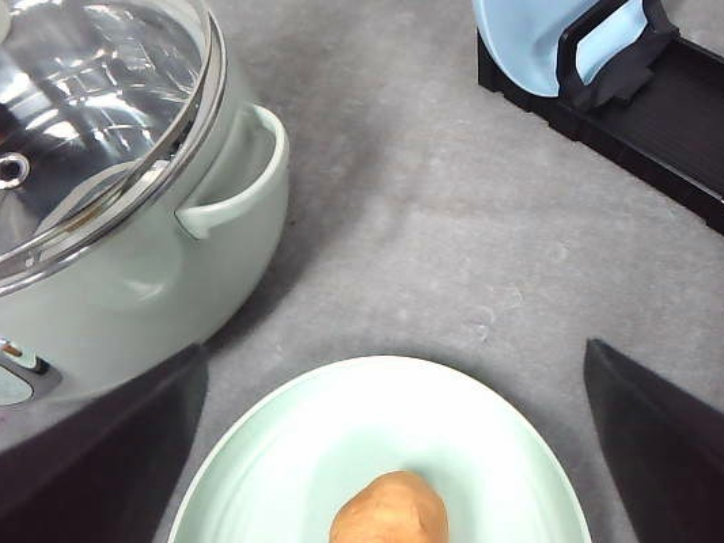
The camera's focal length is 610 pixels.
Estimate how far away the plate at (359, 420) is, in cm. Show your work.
Physical span ≈ 16.9 cm
Edge pixels: (213, 450), (549, 450)
Apparent span = 549 − 213 = 336 px
Depth = focal length × physical span ÷ apparent span = 610 × 16.9 ÷ 336 = 30.7 cm
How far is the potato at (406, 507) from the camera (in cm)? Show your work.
Physical span ≈ 4.6 cm
Edge pixels: (342, 507), (444, 507)
Apparent span = 444 − 342 = 102 px
Depth = focal length × physical span ÷ apparent span = 610 × 4.6 ÷ 102 = 27.5 cm
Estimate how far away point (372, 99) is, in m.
0.483
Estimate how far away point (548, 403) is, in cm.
33.8
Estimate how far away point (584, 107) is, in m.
0.421
